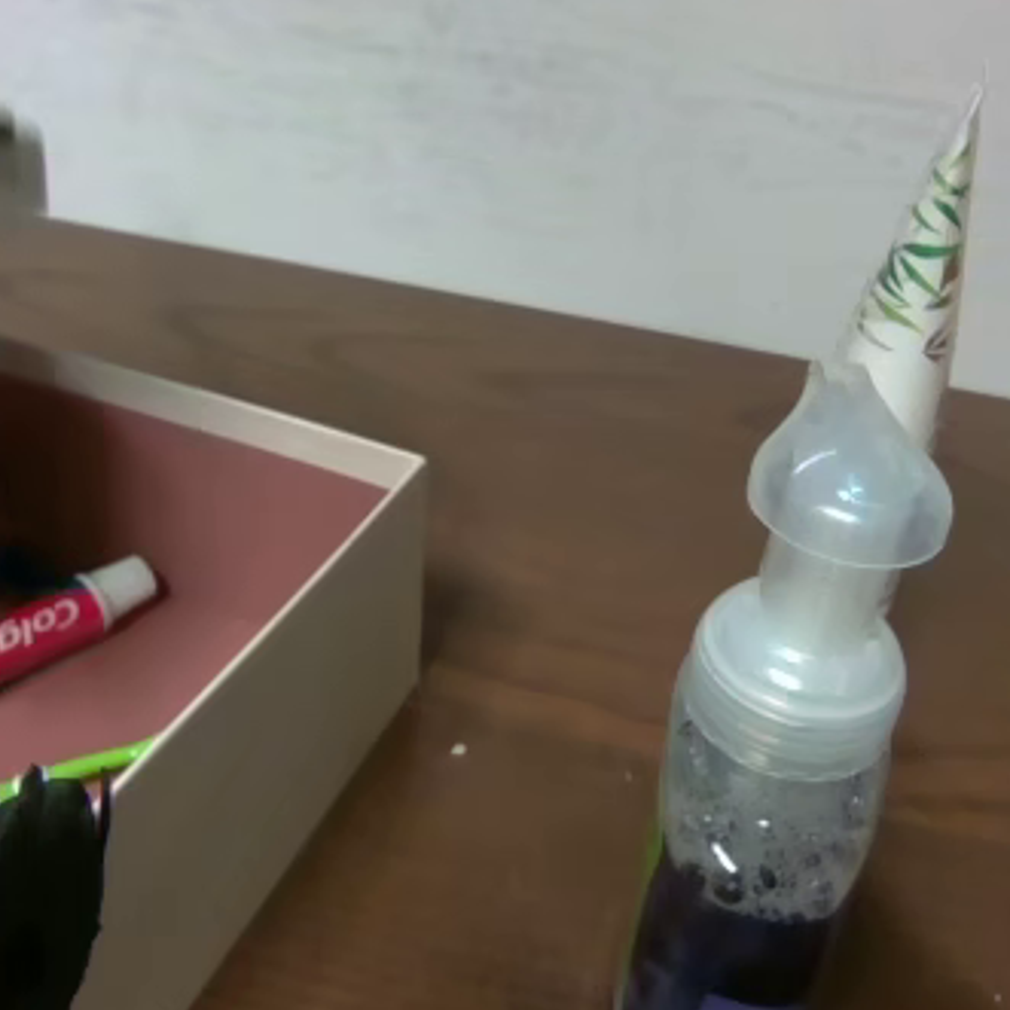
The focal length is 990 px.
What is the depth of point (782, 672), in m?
0.17
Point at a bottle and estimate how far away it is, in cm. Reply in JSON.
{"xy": [791, 672], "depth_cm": 17.0}
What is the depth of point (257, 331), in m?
0.55
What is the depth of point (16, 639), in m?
0.32
